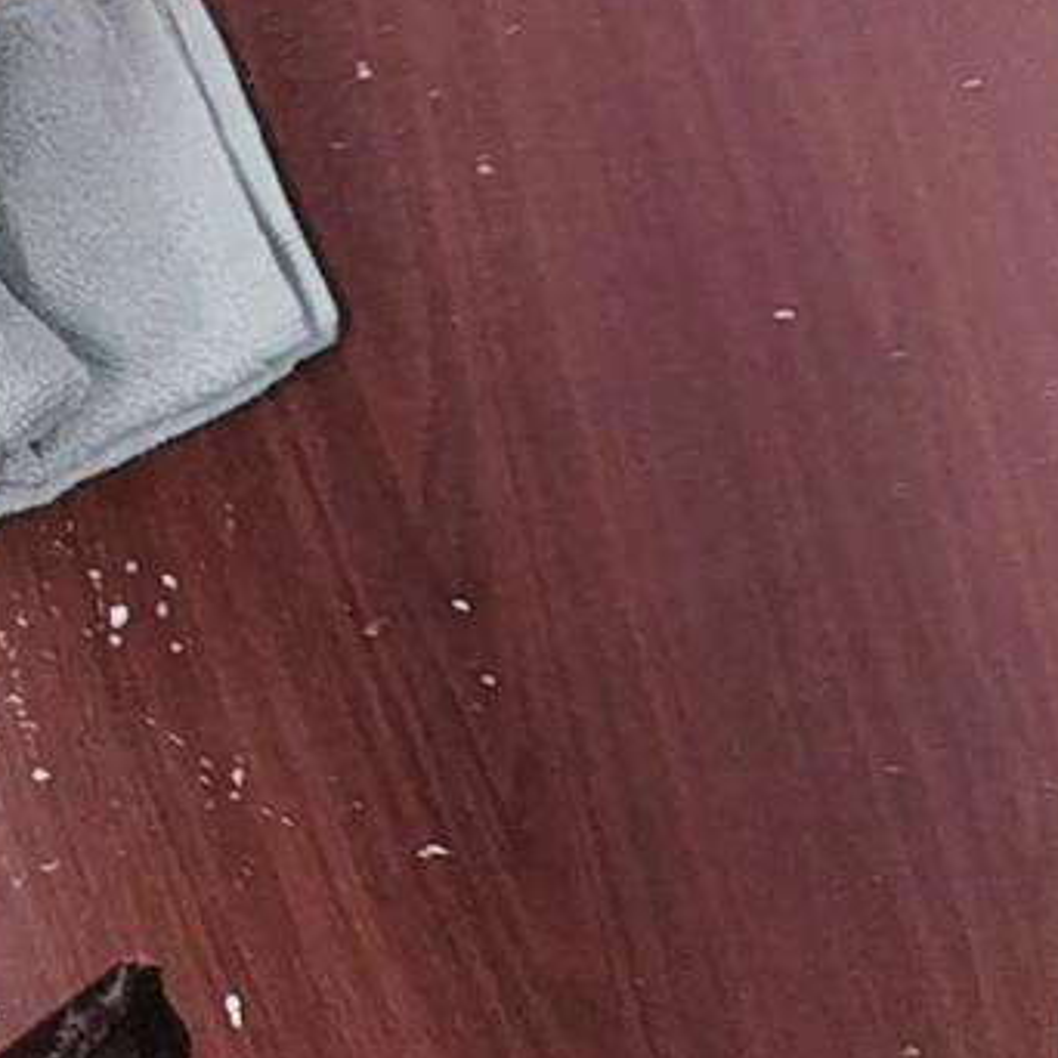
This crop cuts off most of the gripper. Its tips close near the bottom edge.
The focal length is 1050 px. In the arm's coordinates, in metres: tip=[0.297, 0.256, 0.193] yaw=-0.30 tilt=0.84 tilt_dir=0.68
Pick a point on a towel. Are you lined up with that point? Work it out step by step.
Towel: at (66, 270)
Going straight down, the gripper lands at: (254, 852)
Offset right in the image ≈ -0.061 m
Offset up in the image ≈ 0.136 m
Image right, in the arm's axes = (cos(yaw), sin(yaw)) = (cos(-0.30), sin(-0.30)) = (0.955, -0.296)
Image up, in the arm's axes = (-sin(yaw), cos(yaw)) = (0.296, 0.955)
Move = offset right · image right + offset up · image up = -0.061 · (0.955, -0.296) + 0.136 · (0.296, 0.955) = (-0.018, 0.148) m
Goal = tip + move = (0.297, 0.256) + (-0.018, 0.148) = (0.279, 0.404) m
Length of the move = √((-0.018)² + 0.148²) = 0.149 m
Lined up (within 0.02 m)? 0.149 ≥ 0.02, so no
